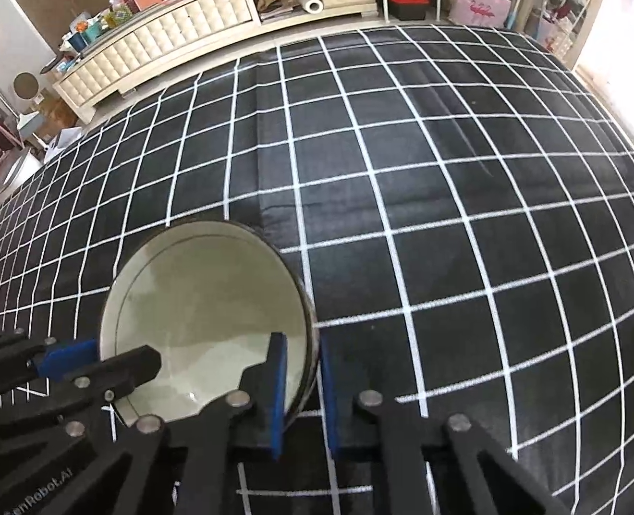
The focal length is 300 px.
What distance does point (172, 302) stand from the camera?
0.135 m

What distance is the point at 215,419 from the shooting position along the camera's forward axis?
0.211 feet

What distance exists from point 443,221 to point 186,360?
16.2cm

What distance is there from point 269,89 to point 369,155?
0.128 metres

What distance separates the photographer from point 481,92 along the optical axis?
0.668 feet

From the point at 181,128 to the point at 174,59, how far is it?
1.253 meters

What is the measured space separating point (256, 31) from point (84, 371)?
1448mm

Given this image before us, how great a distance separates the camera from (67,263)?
20.5 cm

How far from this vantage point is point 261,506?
114mm

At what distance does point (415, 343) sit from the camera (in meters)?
0.140

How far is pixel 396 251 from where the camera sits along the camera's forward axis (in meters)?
0.161

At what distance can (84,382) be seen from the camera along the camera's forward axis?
0.077 m

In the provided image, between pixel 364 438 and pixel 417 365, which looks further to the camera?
pixel 417 365

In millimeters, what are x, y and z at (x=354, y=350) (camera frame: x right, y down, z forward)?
(19, 47, 143)

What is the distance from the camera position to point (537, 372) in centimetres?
12.0

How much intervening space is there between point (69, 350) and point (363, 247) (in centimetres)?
16.4

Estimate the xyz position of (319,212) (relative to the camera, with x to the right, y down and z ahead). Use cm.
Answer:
(0.1, -2.8, 17.8)

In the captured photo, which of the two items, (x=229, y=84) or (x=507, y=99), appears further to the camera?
(x=229, y=84)

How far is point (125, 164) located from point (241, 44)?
49.29 inches

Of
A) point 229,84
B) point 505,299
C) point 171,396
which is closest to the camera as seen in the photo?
point 171,396

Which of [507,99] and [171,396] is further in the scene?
[507,99]

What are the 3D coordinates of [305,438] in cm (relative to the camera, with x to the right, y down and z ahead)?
(-0.5, 9.1, 12.9)

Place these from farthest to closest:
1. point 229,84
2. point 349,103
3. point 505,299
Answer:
point 229,84, point 349,103, point 505,299
